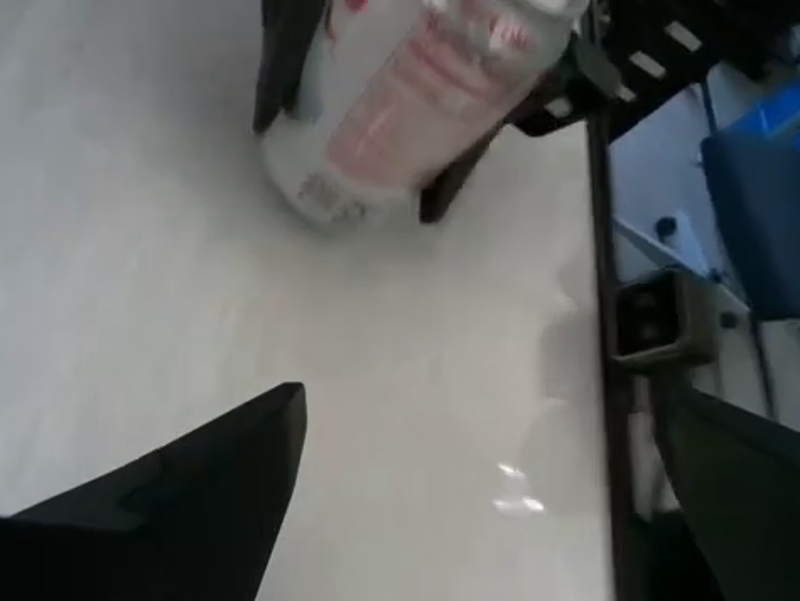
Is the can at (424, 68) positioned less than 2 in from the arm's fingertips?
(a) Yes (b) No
b
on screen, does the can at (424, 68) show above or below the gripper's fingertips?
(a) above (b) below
a
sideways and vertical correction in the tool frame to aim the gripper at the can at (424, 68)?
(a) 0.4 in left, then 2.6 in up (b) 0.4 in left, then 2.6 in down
a
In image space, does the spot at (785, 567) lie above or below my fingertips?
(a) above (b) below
b
